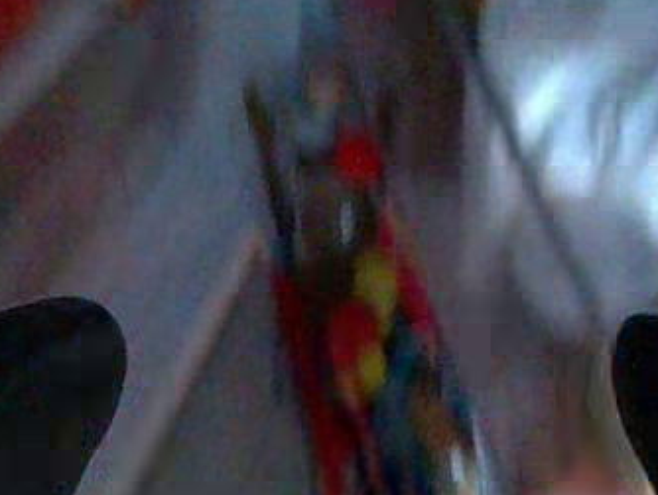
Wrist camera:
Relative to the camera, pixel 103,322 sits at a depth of 9.8 cm.
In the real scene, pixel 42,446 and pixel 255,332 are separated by 77.8 cm, point to point.
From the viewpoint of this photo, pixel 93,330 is 9.4 cm away.
